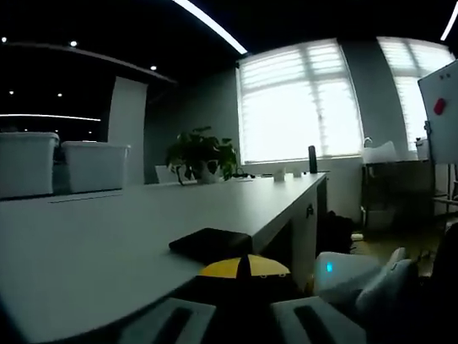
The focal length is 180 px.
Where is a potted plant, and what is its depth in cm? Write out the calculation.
Location: (199, 154)
Edges: (165, 161), (234, 151)
Span in pixels = sqrt((234 - 165)**2 + (161 - 151)**2) = 70 px
True span ~ 39.8 cm
Depth = focal length * true span / span in pixels = 180 * 39.8 / 70 = 102.3 cm
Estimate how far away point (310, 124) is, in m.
2.164
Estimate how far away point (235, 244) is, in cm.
12.7
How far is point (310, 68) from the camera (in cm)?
211.1
